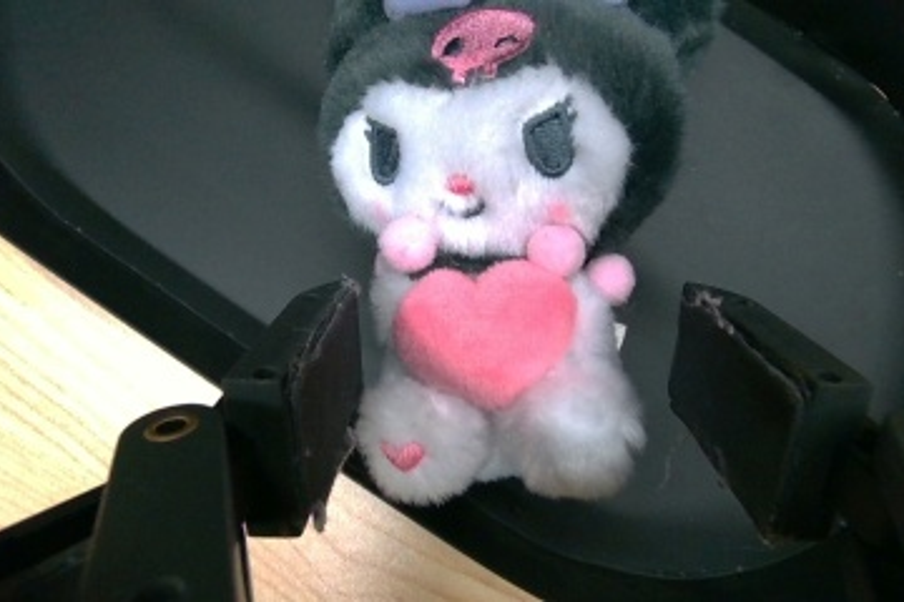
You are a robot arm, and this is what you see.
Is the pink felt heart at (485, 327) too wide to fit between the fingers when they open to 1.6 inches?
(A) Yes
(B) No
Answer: (B)
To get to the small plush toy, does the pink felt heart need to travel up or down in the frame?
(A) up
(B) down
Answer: (A)
